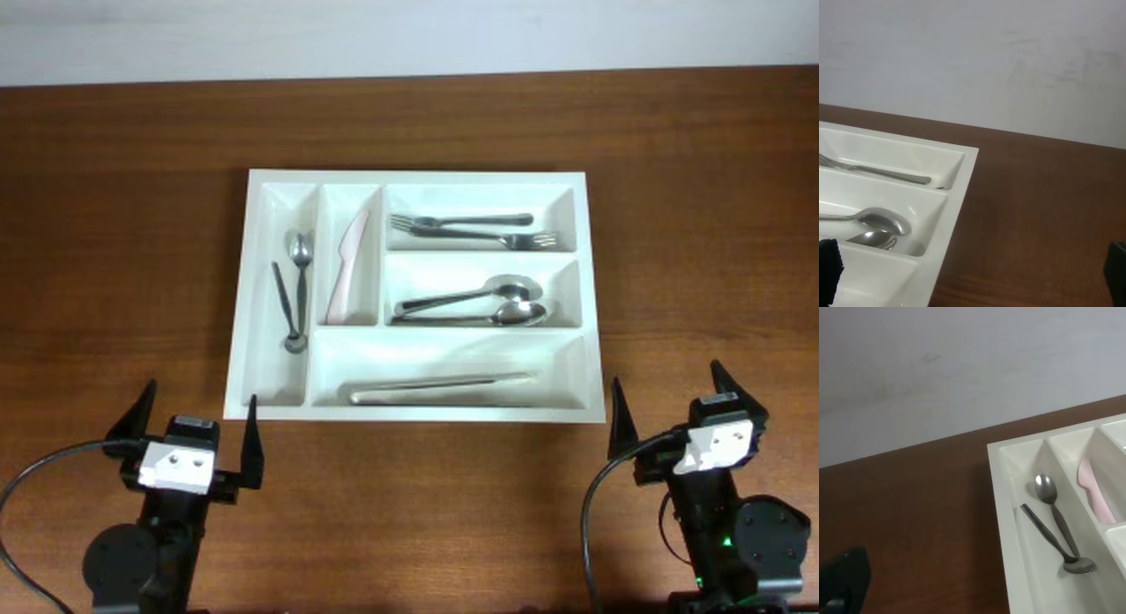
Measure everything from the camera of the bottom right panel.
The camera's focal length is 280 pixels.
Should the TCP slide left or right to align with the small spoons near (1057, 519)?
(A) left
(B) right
(B) right
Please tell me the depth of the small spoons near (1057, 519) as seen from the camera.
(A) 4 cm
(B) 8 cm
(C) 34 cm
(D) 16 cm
(C) 34 cm
